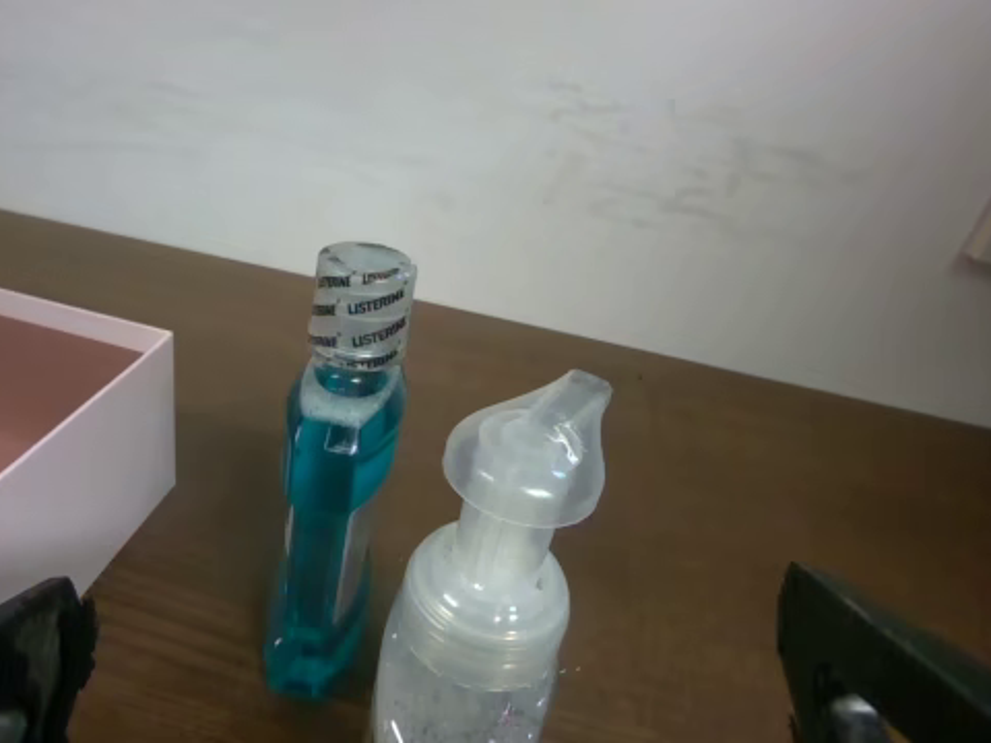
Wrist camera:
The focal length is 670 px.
**If you stood in front of the camera looking at it, would the box seen at (9, 483) be on your right? Format: JSON**
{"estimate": "yes"}

**If the goal is to get the box seen at (9, 483) farther from the photo's vertical midline, should I tap its right or left side? Format: JSON**
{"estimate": "right"}

